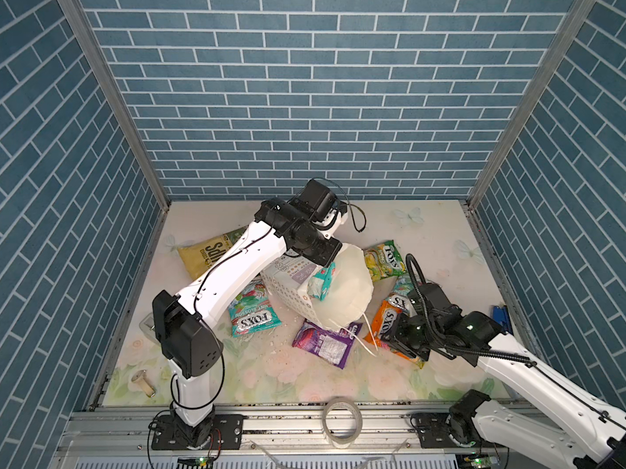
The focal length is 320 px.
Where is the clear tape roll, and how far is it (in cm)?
(341, 440), 70.8 cm
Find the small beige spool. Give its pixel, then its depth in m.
(140, 377), 0.812 m
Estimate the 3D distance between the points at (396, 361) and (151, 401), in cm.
62.7
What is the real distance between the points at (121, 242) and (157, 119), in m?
0.396
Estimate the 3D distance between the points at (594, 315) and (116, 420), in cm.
115.4
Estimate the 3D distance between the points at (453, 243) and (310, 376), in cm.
66.4
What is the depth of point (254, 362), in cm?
86.0
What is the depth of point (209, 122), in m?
1.009
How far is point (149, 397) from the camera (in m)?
0.795
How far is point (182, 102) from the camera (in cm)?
95.9
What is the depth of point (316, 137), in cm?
105.5
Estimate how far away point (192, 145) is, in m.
1.078
